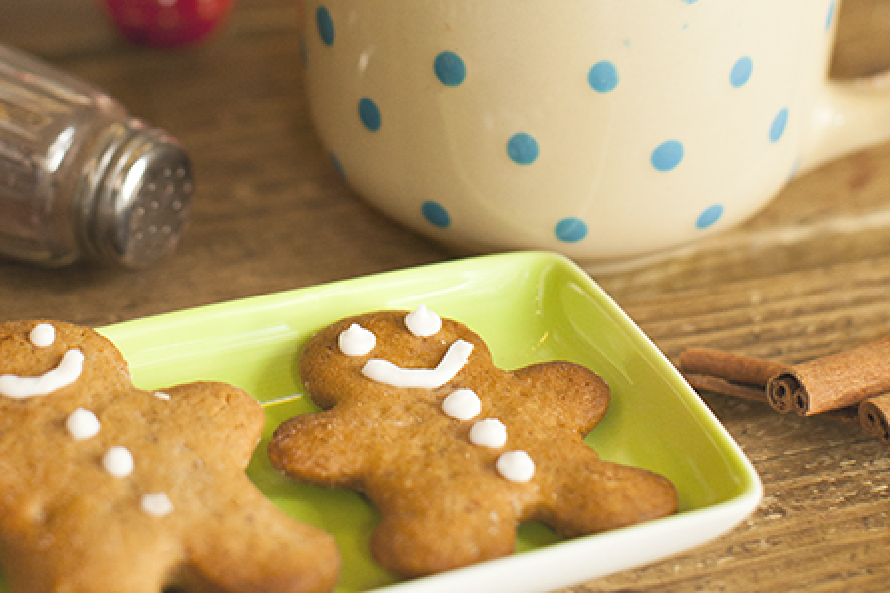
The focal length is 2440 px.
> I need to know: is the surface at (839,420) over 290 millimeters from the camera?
Yes
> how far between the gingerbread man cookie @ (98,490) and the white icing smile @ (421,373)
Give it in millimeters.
62
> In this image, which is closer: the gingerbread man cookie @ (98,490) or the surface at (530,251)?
gingerbread man cookie @ (98,490)
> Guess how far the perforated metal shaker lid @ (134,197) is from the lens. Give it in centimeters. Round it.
47
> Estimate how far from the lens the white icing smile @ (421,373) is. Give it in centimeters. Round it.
42
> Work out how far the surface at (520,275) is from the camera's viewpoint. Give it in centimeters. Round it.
46
